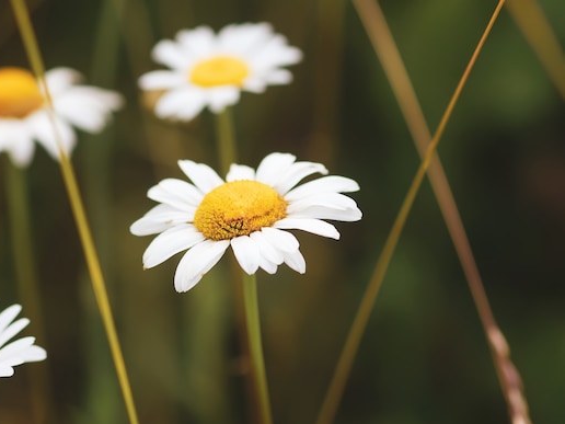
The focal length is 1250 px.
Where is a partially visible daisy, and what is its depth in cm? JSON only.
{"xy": [243, 215], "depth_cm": 21.9}
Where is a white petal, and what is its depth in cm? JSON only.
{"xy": [327, 213], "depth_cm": 21.6}
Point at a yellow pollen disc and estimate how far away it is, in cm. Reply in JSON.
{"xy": [239, 209], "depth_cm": 21.9}
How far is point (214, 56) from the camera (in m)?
0.323
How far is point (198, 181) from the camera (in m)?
0.236
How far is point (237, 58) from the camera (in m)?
0.319
